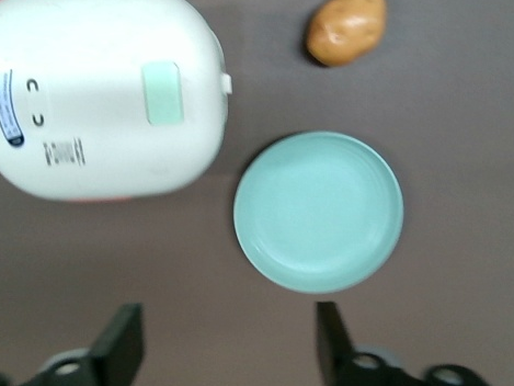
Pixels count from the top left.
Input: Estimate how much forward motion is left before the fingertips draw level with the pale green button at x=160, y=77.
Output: 161 millimetres.
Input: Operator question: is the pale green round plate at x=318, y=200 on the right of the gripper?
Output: Yep.
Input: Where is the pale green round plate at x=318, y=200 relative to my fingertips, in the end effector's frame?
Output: 79 millimetres right, 37 millimetres down, 355 millimetres forward.
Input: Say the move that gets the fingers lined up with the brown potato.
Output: 97 millimetres right, 155 millimetres up.
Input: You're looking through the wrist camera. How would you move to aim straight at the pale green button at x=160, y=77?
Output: 62 millimetres left, 95 millimetres up.
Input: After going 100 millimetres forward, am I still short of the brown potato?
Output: Yep.
